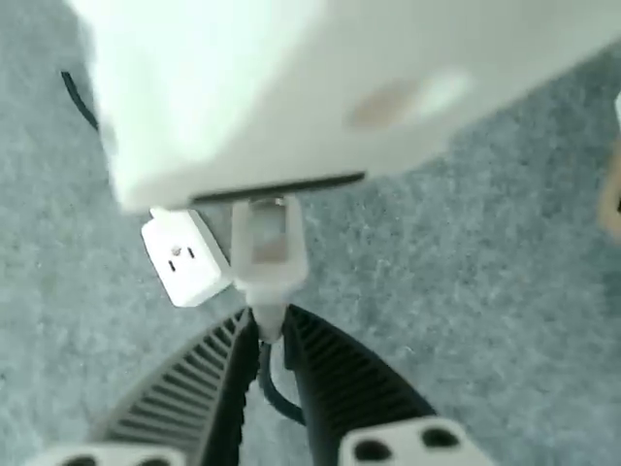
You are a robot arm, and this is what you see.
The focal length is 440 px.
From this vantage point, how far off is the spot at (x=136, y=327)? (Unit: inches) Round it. Around 8 inches
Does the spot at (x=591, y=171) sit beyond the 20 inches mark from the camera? No
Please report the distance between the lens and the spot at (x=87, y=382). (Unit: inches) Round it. Around 8 inches
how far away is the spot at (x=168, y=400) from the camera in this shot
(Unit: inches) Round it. Around 3 inches
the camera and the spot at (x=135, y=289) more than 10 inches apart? No
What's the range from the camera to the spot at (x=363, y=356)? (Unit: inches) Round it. Around 4 inches
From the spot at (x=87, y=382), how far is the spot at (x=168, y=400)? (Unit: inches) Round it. Around 6 inches
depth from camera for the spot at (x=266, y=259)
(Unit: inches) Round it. Around 4 inches
